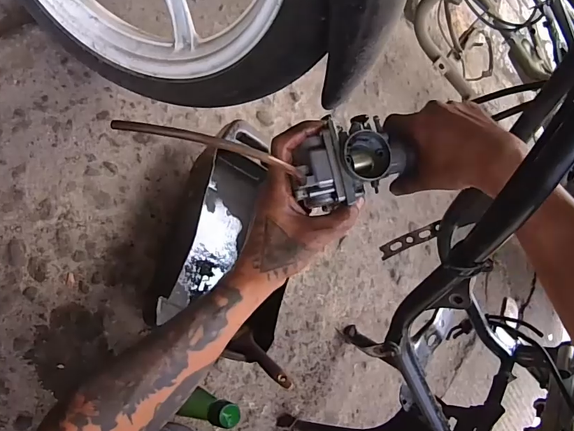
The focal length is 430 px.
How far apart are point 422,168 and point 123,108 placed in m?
0.455

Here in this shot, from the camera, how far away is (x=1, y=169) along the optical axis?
48.2 cm

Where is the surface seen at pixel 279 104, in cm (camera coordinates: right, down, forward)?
(-1.3, -20.7, 79.0)

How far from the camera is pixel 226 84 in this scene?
431mm

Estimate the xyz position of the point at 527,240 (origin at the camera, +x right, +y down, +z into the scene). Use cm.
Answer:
(18.5, 2.3, 29.5)

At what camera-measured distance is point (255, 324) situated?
602 mm

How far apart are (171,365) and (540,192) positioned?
0.291 metres

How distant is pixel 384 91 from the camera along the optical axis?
988 mm

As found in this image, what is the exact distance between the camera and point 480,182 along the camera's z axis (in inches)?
12.66

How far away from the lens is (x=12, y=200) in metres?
0.489

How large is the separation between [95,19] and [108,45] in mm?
45

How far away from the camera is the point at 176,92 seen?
49.1 centimetres

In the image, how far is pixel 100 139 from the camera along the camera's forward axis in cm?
57.6

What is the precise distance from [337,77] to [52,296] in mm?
451

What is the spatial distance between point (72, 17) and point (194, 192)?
0.302 meters

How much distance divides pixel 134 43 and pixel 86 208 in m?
0.236

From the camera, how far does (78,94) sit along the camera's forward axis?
1.850ft

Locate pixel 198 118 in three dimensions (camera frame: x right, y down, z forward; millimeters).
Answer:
(-145, -158, 686)
